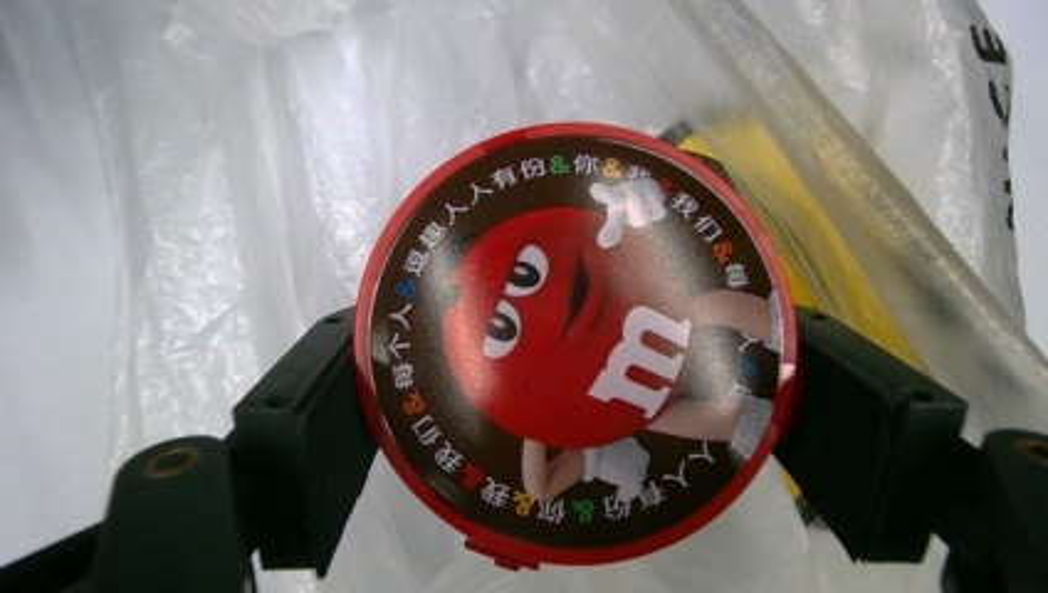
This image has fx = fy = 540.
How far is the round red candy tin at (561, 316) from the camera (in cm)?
7.6
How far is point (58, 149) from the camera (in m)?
0.19
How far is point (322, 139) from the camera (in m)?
0.20
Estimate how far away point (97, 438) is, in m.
0.18
